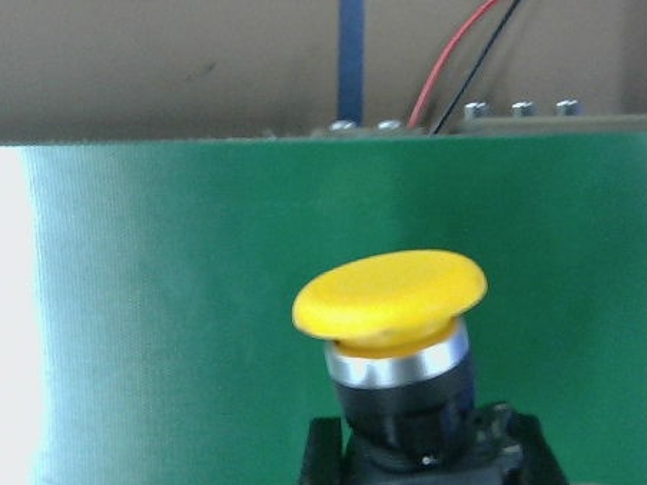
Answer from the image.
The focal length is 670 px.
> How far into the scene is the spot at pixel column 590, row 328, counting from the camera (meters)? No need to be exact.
About 0.20 meters
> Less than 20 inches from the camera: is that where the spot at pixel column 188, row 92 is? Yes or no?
Yes
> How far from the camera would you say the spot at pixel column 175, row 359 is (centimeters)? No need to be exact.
About 21 centimeters
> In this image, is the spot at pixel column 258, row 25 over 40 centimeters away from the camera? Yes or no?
No
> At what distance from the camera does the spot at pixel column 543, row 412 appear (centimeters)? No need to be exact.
About 21 centimeters
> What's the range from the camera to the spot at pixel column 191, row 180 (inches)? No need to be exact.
About 8 inches
